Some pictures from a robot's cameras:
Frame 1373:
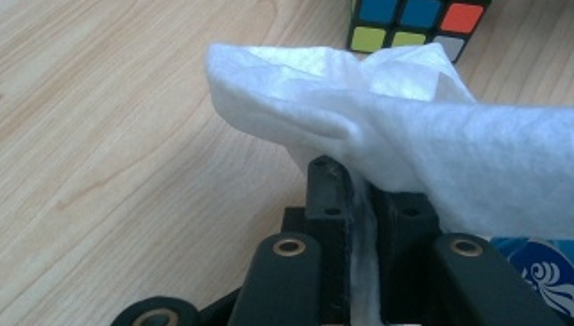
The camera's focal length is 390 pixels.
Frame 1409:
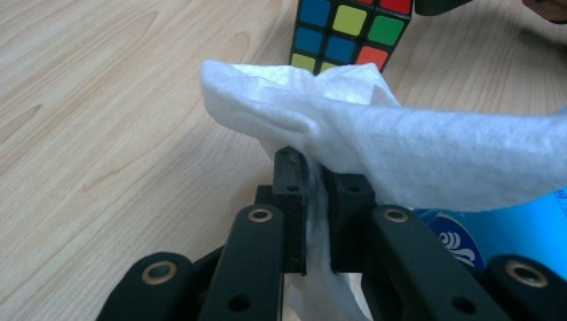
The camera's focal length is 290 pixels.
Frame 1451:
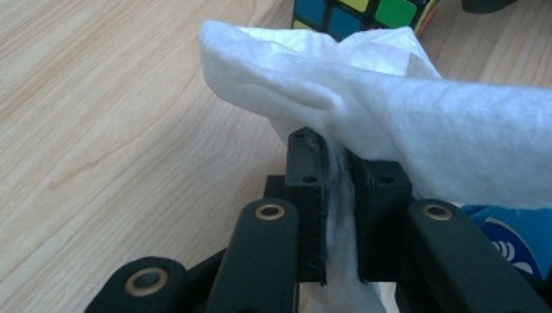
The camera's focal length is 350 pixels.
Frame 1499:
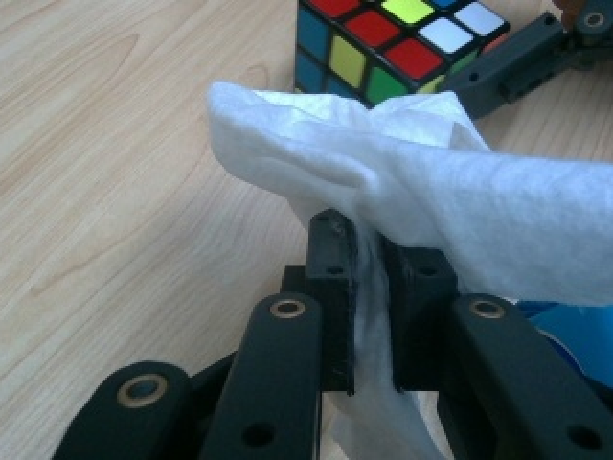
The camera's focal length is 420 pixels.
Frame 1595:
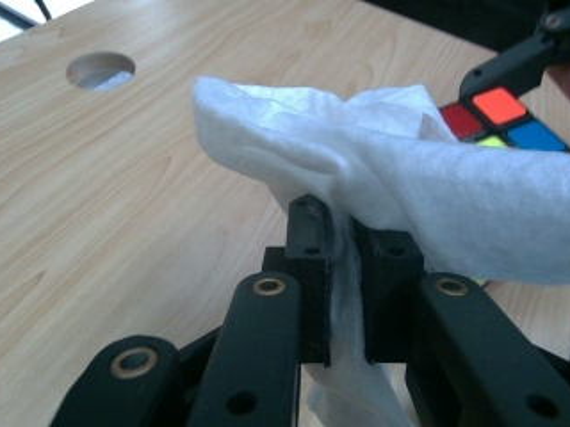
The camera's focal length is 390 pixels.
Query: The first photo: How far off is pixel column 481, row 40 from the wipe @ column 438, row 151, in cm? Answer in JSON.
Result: {"answer_cm": 15.1}
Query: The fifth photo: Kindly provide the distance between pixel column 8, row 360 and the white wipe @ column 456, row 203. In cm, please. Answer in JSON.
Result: {"answer_cm": 19.9}
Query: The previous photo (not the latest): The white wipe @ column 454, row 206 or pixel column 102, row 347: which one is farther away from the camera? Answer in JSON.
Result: {"answer": "pixel column 102, row 347"}
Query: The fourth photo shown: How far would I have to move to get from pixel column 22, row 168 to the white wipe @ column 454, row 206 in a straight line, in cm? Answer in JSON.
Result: {"answer_cm": 17.0}
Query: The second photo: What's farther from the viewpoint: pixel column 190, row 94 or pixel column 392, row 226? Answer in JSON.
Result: {"answer": "pixel column 190, row 94"}
